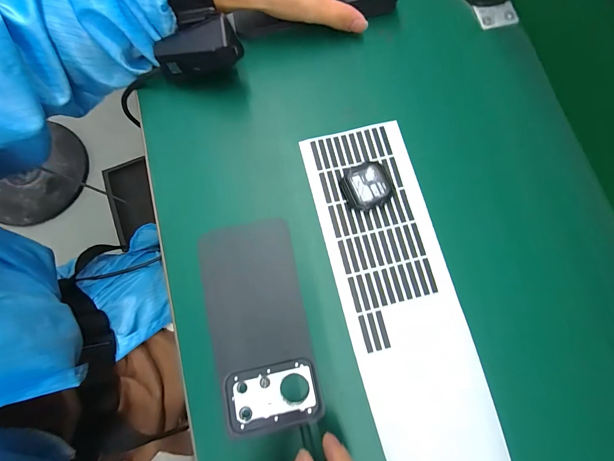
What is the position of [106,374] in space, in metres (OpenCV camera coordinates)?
(-0.202, 0.145, 0.300)

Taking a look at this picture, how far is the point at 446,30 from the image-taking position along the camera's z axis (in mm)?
305

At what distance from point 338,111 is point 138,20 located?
0.193m

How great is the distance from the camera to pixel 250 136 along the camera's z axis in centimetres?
29.9

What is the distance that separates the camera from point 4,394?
18.1 cm

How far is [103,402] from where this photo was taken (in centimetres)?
29.4

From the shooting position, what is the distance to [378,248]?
255mm

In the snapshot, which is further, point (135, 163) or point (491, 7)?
point (135, 163)

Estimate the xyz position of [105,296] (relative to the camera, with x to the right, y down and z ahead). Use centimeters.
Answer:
(-24.6, 8.0, 36.3)

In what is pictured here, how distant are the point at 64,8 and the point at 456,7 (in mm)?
359

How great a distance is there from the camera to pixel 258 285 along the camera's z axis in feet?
0.833

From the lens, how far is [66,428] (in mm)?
244

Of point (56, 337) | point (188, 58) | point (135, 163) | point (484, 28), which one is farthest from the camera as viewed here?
point (135, 163)

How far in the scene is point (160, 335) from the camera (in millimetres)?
368

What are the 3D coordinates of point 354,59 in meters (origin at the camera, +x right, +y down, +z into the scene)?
(0.049, -0.174, 0.304)

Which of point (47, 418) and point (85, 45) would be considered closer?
point (47, 418)

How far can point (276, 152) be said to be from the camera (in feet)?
0.986

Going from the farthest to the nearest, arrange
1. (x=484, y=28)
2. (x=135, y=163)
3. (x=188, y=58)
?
(x=135, y=163)
(x=484, y=28)
(x=188, y=58)

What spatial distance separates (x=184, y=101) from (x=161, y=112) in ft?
0.078

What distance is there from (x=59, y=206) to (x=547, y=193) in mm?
1284

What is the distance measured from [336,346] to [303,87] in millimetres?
248

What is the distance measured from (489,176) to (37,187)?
1.263 metres
